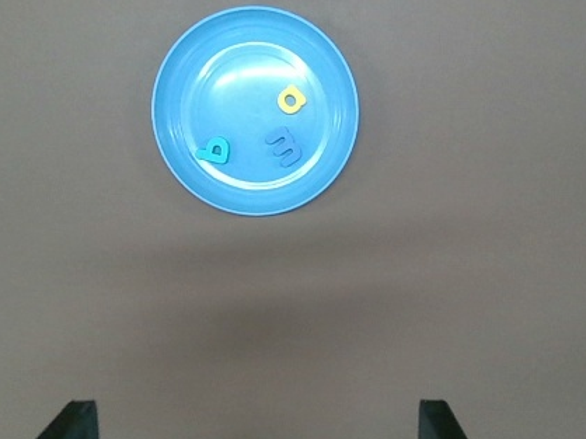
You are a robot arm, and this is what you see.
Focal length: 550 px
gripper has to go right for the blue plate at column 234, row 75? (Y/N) N
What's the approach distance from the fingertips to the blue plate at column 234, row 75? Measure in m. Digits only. 0.383
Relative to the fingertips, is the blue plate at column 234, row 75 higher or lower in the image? higher
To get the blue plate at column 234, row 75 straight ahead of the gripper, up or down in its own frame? up
